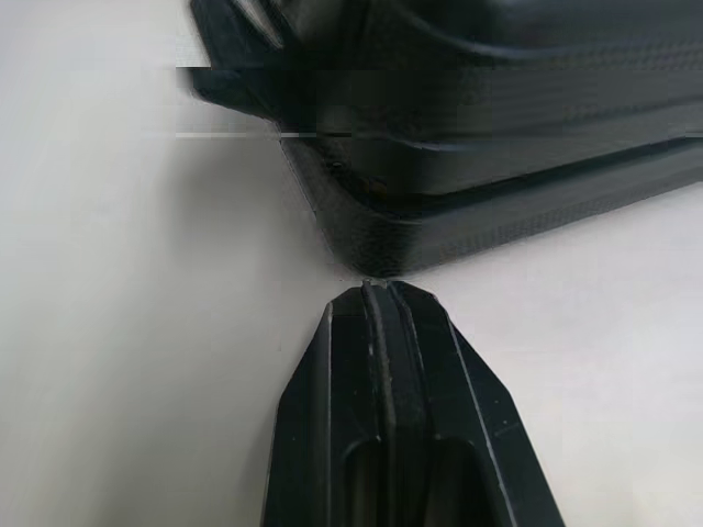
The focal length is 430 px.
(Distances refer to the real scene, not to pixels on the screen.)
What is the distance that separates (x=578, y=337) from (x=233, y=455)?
0.077 meters

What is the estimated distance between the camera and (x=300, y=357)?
0.295 ft

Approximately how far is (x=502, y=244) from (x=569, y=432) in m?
0.044

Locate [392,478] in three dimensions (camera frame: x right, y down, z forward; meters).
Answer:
(0.006, 0.029, 0.057)

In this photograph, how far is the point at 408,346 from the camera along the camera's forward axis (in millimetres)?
66

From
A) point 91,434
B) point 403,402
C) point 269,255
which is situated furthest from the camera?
point 269,255

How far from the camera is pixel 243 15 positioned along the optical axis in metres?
0.077

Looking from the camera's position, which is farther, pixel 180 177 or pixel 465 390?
pixel 180 177

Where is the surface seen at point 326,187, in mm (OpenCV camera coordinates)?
(-4, -15, 84)

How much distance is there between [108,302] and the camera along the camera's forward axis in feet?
0.312

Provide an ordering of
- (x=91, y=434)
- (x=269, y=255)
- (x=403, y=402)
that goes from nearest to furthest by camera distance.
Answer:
(x=403, y=402) → (x=91, y=434) → (x=269, y=255)

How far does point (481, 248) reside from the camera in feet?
0.334

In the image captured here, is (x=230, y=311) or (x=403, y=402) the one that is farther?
(x=230, y=311)

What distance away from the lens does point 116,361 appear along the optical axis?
3.48 inches

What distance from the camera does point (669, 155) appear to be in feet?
0.307

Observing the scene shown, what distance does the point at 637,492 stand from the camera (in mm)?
79

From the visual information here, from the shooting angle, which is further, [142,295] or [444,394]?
[142,295]

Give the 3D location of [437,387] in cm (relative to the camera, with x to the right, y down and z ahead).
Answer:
(1.3, 1.7, 6.1)

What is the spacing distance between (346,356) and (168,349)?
0.147 ft

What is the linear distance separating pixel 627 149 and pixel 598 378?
0.154 ft

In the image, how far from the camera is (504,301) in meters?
0.099

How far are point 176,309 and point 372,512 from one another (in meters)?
0.060
